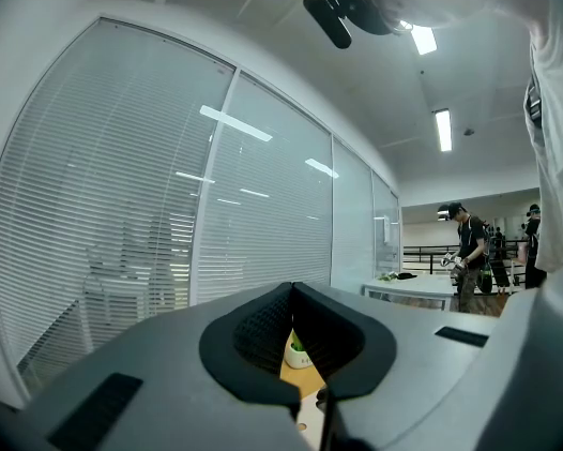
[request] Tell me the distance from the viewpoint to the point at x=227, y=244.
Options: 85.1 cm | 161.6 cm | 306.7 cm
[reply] 85.1 cm
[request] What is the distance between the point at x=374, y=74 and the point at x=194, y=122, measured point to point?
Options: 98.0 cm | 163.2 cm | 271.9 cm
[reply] 271.9 cm
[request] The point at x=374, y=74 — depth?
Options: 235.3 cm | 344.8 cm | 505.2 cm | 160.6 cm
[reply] 160.6 cm
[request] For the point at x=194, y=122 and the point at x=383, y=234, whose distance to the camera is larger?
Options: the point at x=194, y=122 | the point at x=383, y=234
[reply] the point at x=383, y=234
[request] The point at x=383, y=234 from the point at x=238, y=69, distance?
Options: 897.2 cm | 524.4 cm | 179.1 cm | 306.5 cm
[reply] 306.5 cm
